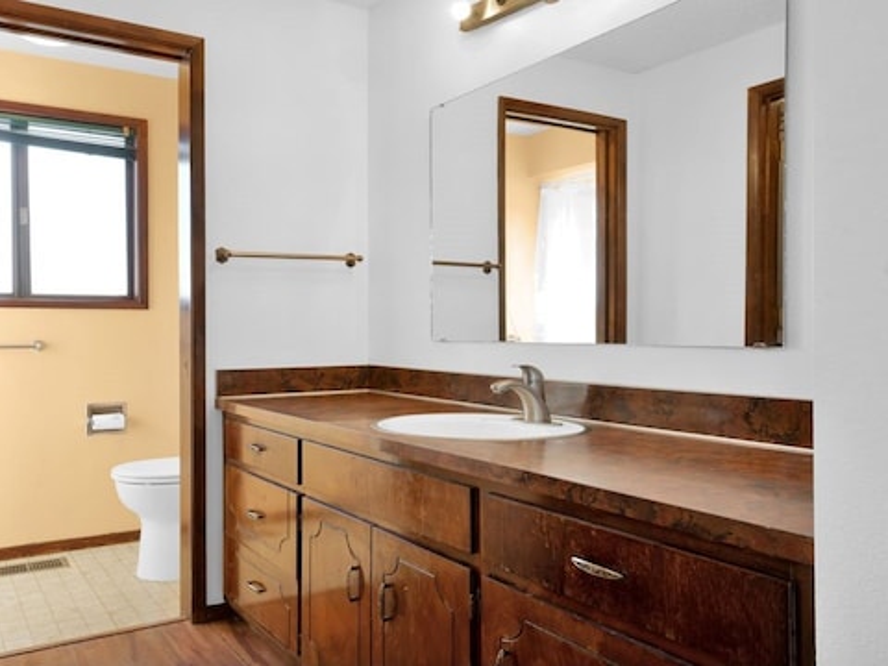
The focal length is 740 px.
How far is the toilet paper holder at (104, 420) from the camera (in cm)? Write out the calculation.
Edges: (86, 418), (127, 418)
Real size ≈ 19.6 cm
Size in pixels = 127 − 86 = 41 px
Depth = focal length × real size ÷ size in pixels = 740 × 19.6 ÷ 41 = 353.8 cm
